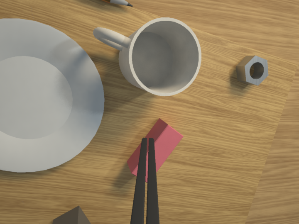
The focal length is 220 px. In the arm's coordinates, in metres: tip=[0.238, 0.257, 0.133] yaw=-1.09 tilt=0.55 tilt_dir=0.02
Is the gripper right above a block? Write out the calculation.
Block: pixel (162, 146)
Spot straight below the gripper: (116, 100)
Offset right in the image ≈ 0.055 m
Offset up in the image ≈ -0.055 m
Image right, in the arm's axes = (cos(yaw), sin(yaw)) = (cos(-1.09), sin(-1.09)) = (0.462, -0.887)
Image up, in the arm's axes = (-sin(yaw), cos(yaw)) = (0.887, 0.462)
Move = offset right * image right + offset up * image up = 0.055 * (0.462, -0.887) + (-0.055) * (0.887, 0.462) = (-0.023, -0.074) m
Goal = tip + move = (0.238, 0.257) + (-0.023, -0.074) = (0.215, 0.183) m
Distance to move = sqrt((-0.023)^2 + (-0.074)^2) = 0.077 m
Lined up (within 0.02 m)? 0.077 >= 0.02, so no
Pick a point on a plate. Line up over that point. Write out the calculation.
Plate: pixel (44, 96)
Spot straight below the gripper: (116, 100)
Offset right in the image ≈ -0.087 m
Offset up in the image ≈ 0.005 m
Image right, in the arm's axes = (cos(yaw), sin(yaw)) = (cos(-1.09), sin(-1.09)) = (0.462, -0.887)
Image up, in the arm's axes = (-sin(yaw), cos(yaw)) = (0.887, 0.462)
Move = offset right * image right + offset up * image up = -0.087 * (0.462, -0.887) + 0.005 * (0.887, 0.462) = (-0.036, 0.079) m
Goal = tip + move = (0.238, 0.257) + (-0.036, 0.079) = (0.202, 0.336) m
Distance to move = sqrt((-0.036)^2 + 0.079^2) = 0.087 m
Lined up before moving (within 0.02 m)? 0.087 >= 0.02, so no
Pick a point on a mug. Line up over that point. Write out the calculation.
Mug: pixel (157, 55)
Spot straight below the gripper: (116, 100)
Offset right in the image ≈ 0.053 m
Offset up in the image ≈ 0.061 m
Image right, in the arm's axes = (cos(yaw), sin(yaw)) = (cos(-1.09), sin(-1.09)) = (0.462, -0.887)
Image up, in the arm's axes = (-sin(yaw), cos(yaw)) = (0.887, 0.462)
Move = offset right * image right + offset up * image up = 0.053 * (0.462, -0.887) + 0.061 * (0.887, 0.462) = (0.079, -0.019) m
Goal = tip + move = (0.238, 0.257) + (0.079, -0.019) = (0.317, 0.238) m
Distance to move = sqrt(0.079^2 + (-0.019)^2) = 0.081 m
Lined up before moving (within 0.02 m)? 0.081 >= 0.02, so no
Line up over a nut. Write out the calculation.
Nut: pixel (258, 71)
Spot straight below the gripper: (116, 100)
Offset right in the image ≈ 0.212 m
Offset up in the image ≈ 0.044 m
Image right, in the arm's axes = (cos(yaw), sin(yaw)) = (cos(-1.09), sin(-1.09)) = (0.462, -0.887)
Image up, in the arm's axes = (-sin(yaw), cos(yaw)) = (0.887, 0.462)
Move = offset right * image right + offset up * image up = 0.212 * (0.462, -0.887) + 0.044 * (0.887, 0.462) = (0.137, -0.168) m
Goal = tip + move = (0.238, 0.257) + (0.137, -0.168) = (0.375, 0.089) m
Distance to move = sqrt(0.137^2 + (-0.168)^2) = 0.217 m
Lined up before moving (within 0.02 m)? 0.217 >= 0.02, so no
